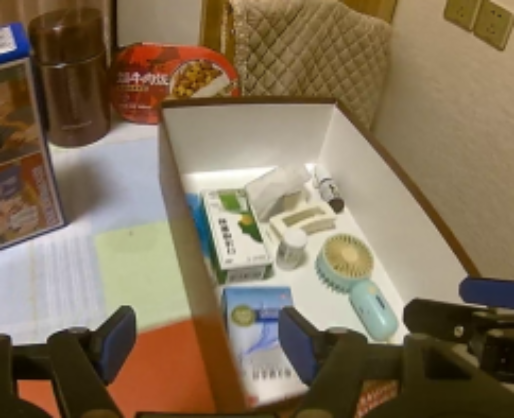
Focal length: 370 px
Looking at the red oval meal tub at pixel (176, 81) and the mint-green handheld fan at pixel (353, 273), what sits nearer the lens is the mint-green handheld fan.
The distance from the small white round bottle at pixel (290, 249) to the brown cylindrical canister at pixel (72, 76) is 36 centimeters.
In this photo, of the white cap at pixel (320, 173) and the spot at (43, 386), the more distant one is the white cap at pixel (320, 173).
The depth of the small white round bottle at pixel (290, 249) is 38 centimeters.
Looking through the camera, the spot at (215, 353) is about 26 centimeters away.
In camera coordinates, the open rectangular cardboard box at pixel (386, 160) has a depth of 41 centimeters.
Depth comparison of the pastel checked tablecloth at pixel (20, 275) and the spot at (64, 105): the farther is the spot at (64, 105).
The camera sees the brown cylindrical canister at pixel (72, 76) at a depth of 43 centimeters.
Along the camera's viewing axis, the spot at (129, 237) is 40 centimeters out.
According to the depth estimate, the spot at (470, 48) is 65 centimeters from the camera.
